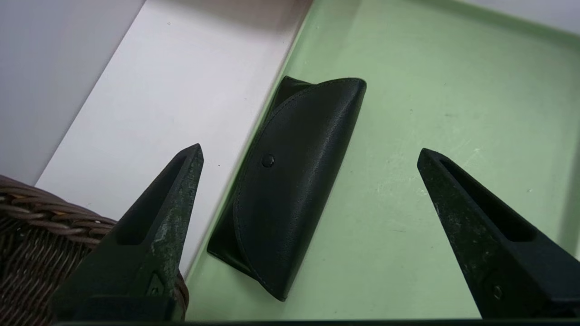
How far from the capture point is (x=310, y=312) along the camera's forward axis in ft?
0.740

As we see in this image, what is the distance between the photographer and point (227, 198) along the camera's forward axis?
0.789ft

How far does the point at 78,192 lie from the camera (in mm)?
257

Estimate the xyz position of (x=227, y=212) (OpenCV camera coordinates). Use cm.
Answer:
(-4.8, 3.7, 22.7)

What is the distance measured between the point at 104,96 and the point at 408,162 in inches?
11.25

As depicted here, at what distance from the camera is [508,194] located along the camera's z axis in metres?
0.237

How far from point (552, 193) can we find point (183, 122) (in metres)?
0.319

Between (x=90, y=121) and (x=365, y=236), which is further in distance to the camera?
(x=90, y=121)

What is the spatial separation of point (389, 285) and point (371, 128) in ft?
0.422

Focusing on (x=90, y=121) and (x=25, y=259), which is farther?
(x=90, y=121)

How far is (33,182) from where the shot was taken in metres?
0.259

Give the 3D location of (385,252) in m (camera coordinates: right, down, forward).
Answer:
(0.076, 0.070, 0.232)

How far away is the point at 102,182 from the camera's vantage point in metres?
0.258

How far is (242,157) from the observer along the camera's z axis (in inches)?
10.09

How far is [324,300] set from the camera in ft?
0.744

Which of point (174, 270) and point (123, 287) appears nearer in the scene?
point (123, 287)

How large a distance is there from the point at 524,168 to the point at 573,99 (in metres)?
0.080

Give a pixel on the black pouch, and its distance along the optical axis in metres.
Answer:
(290, 190), 0.213 metres
